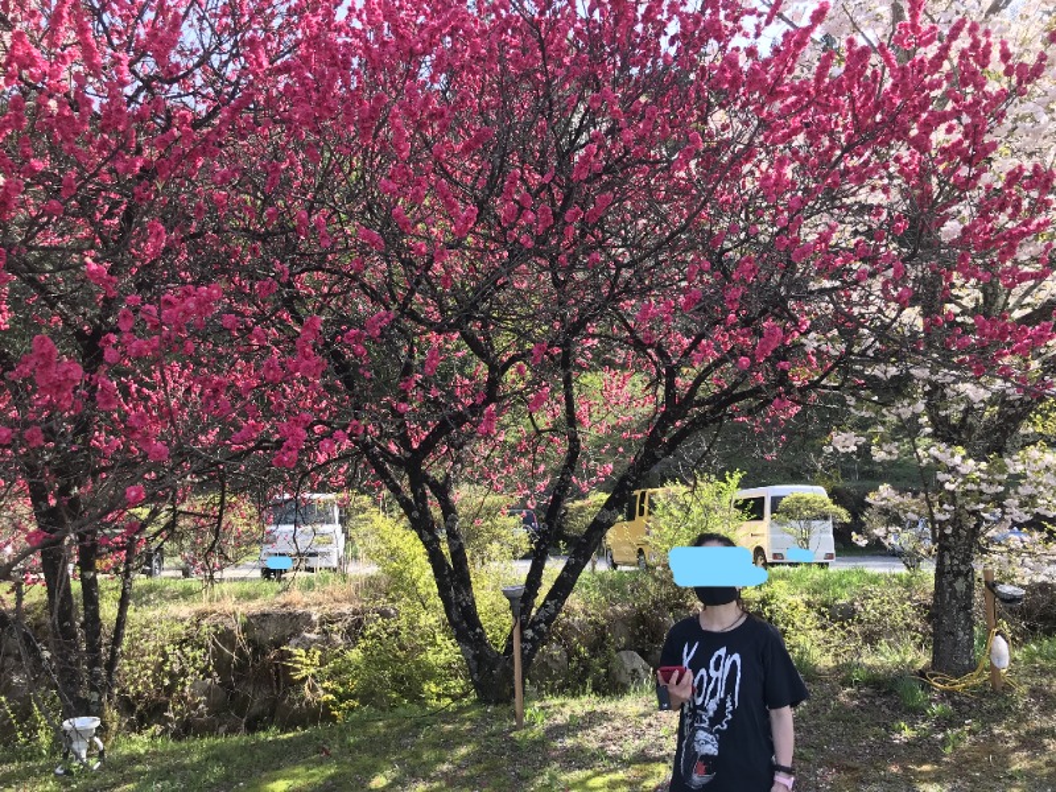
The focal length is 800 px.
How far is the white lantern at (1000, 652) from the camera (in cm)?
542.6
